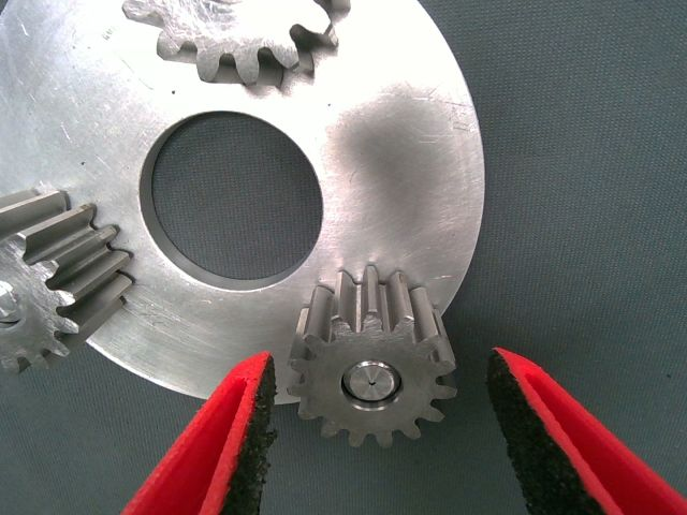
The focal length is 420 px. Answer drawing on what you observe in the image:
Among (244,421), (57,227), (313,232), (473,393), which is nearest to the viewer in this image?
(244,421)

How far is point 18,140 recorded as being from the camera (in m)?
0.108

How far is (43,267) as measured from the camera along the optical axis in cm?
9.2

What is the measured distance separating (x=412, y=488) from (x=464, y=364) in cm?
6.1

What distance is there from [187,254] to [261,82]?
0.201 ft

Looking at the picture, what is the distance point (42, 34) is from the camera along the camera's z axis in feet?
0.325

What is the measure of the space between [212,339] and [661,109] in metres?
0.144

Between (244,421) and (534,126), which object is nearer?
(244,421)

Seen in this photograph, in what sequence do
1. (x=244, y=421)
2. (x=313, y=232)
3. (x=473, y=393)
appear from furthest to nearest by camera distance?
(x=473, y=393), (x=313, y=232), (x=244, y=421)

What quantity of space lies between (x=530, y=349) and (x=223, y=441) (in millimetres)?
106

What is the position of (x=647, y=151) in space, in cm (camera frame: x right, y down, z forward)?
(8.3, -3.1, 11.3)

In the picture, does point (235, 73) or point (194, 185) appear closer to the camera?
point (235, 73)

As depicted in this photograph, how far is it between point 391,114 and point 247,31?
0.041 metres

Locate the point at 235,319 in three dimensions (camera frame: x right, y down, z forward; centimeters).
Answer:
(-3.4, 1.7, 12.7)

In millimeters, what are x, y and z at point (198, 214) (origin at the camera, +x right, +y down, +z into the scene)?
(-43, -15, 121)

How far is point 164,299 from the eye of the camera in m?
0.125

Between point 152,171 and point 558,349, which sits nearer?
point 152,171

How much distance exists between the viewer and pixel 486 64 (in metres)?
0.105

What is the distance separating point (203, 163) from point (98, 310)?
0.048 m

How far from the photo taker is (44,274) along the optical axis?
92mm

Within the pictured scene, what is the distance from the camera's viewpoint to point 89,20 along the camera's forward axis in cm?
9.7

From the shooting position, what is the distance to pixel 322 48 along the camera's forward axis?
9.8 centimetres

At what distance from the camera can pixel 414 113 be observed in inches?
4.06
